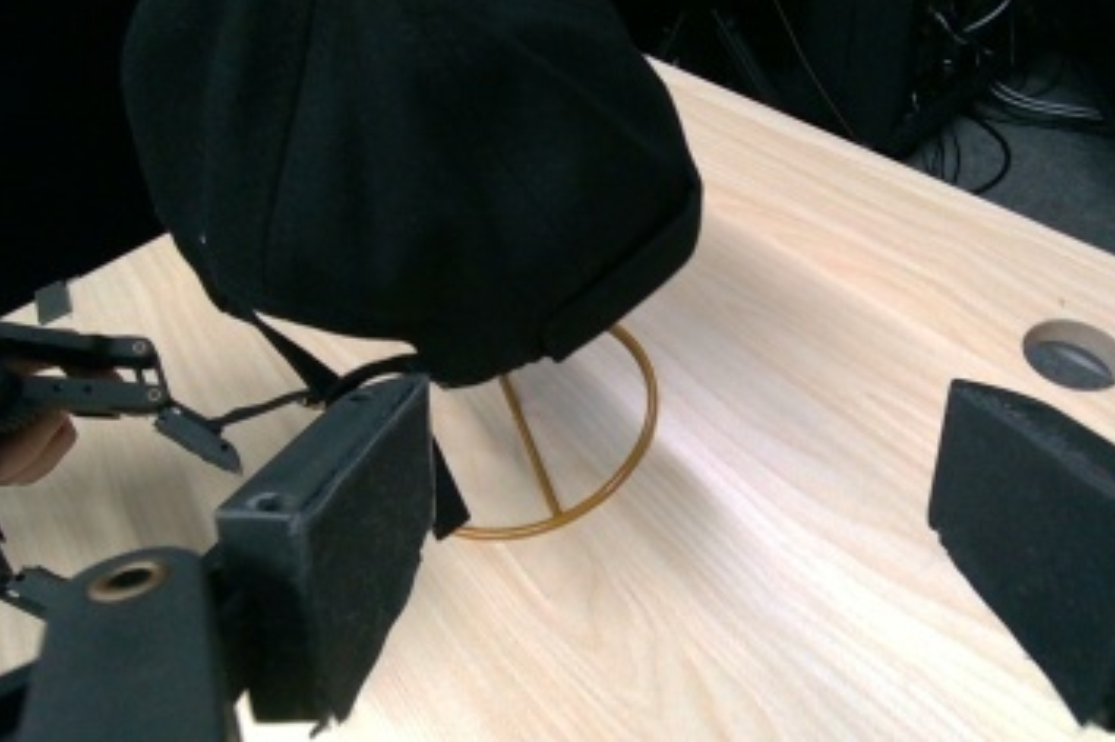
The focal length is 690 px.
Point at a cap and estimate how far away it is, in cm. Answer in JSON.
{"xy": [405, 159], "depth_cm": 18.5}
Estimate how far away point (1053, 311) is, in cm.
37.7
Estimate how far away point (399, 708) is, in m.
0.299
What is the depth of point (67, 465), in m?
0.413
